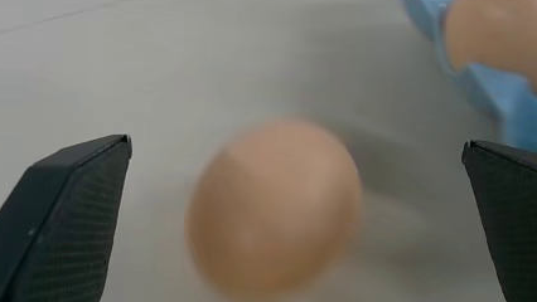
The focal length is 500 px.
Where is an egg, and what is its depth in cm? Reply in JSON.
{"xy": [272, 206], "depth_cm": 11.4}
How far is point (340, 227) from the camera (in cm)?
11.9
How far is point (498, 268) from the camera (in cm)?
8.5
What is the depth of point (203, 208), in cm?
12.0
